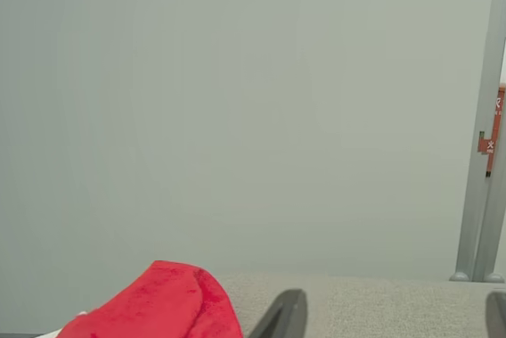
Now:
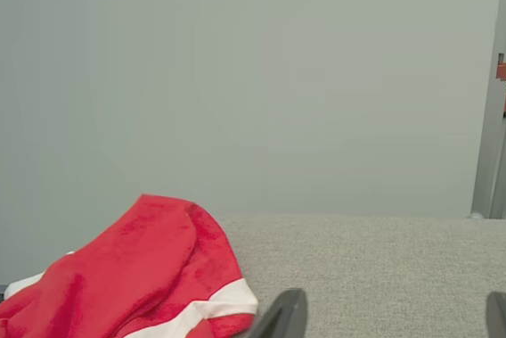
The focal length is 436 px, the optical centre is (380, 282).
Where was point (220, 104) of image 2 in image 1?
[223, 169]
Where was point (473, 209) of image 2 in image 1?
[457, 270]
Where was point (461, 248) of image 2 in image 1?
[443, 312]
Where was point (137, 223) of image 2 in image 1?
[149, 287]
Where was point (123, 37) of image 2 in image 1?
[136, 107]
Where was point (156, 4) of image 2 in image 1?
[169, 81]
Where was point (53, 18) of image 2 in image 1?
[72, 88]
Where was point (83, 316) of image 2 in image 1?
out of view
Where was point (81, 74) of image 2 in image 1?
[94, 139]
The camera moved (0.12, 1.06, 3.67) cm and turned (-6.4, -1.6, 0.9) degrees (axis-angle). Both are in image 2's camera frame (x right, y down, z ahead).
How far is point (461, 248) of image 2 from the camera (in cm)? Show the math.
Same point in image 1: (443, 312)
Lens distortion: small
With the camera's turn undone = (443, 312) rotated by (6.4, 1.6, -0.9) degrees = (455, 262)
Shift in y = 262 − 248 = 14 px
Pixels from centre = 262 − 282 = -20 px
Depth = (focal length × move down − pixels from centre × move ahead) ÷ shift = (436 × 1.06 − (-20) × 3.67) ÷ 14 = (462.16 − (-73.4)) ÷ 14 = 535.56 ÷ 14 = 38.3 cm
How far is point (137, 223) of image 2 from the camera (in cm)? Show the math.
Same point in image 1: (149, 287)
Lens distortion: small
With the camera's turn undone = (149, 287) rotated by (6.4, 1.6, -0.9) degrees = (163, 242)
Shift in x = 163 − 137 = 26 px
Pixels from centre = 163 − 380 = -217 px
Depth = (focal length × move right − pixels from centre × move ahead) ÷ shift = (436 × 0.12 − (-217) × 3.67) ÷ 26 = (52.32 − (-796.39)) ÷ 26 = 848.71 ÷ 26 = 32.6 cm
